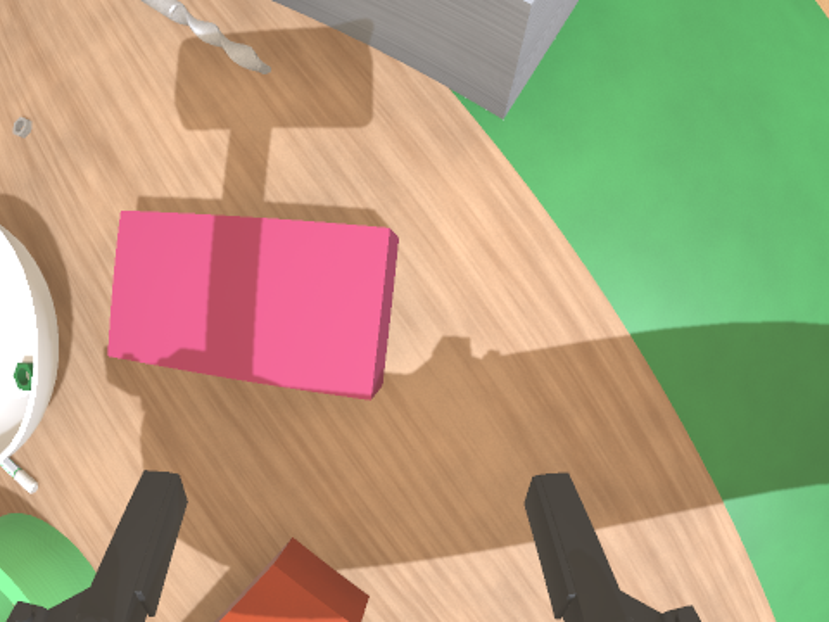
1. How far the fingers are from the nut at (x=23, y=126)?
9.6 inches
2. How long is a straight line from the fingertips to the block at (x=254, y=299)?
3.3 inches
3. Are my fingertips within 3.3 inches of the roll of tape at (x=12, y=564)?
No
